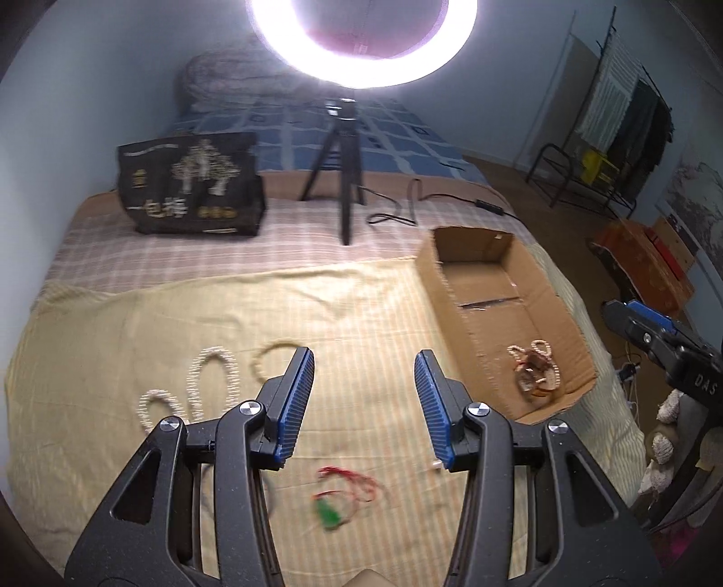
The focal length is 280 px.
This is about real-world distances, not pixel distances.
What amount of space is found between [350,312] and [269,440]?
0.839ft

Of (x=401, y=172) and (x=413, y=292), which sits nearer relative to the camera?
(x=413, y=292)

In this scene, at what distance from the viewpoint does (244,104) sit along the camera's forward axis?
2.712 feet

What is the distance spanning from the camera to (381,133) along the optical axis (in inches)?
32.20

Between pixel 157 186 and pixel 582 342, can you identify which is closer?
pixel 582 342

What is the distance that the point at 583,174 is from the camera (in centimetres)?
151.3

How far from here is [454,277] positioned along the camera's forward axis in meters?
0.38

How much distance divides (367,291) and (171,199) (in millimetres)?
305

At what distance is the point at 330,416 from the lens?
24.1 centimetres

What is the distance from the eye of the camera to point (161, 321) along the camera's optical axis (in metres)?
0.26

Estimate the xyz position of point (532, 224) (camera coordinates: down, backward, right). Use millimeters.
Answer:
(-338, -1308, 939)

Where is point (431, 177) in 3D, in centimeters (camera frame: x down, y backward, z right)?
(-25.0, -60.0, 16.0)

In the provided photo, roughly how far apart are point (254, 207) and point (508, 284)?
391mm

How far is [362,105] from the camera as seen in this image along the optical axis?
3.432 feet

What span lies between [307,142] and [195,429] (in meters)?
0.75

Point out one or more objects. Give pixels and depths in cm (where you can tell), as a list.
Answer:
- bed (136, 253): 31.2 cm
- ring light tripod (346, 176)
- black printed bag (192, 185): 30.9 cm
- yellow striped cloth (362, 307): 33.0 cm

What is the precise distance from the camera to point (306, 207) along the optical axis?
0.45m

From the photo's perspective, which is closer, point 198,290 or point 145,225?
point 198,290
